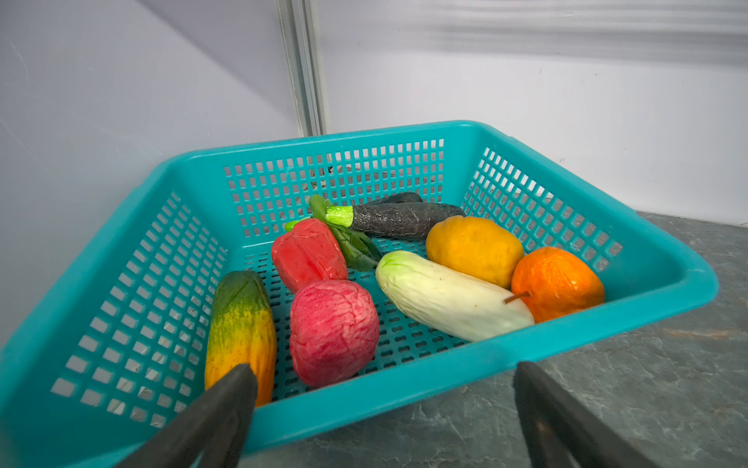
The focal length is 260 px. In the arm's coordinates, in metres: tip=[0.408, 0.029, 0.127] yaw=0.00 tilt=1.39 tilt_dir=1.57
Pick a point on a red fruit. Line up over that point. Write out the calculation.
Red fruit: pixel (333, 312)
Going straight down, the gripper lands at: (376, 397)
Error right in the image ≈ -0.028 m
Error up in the image ≈ 0.065 m
Image right, in the arm's axes = (cos(yaw), sin(yaw)) = (cos(0.00), sin(0.00)) = (1.000, 0.000)
Image up, in the arm's axes = (-sin(yaw), cos(yaw)) = (0.000, 1.000)
Move = error right × image right + error up × image up = -0.028 × (1.000, 0.000) + 0.065 × (0.000, 1.000) = (-0.028, 0.065) m
Target = tip + move = (0.408, 0.029) + (-0.028, 0.065) = (0.380, 0.094) m
Length of the move = √((-0.028)² + 0.065²) = 0.071 m
Lined up before the move (within 0.02 m)? 0.071 ≥ 0.02, so no
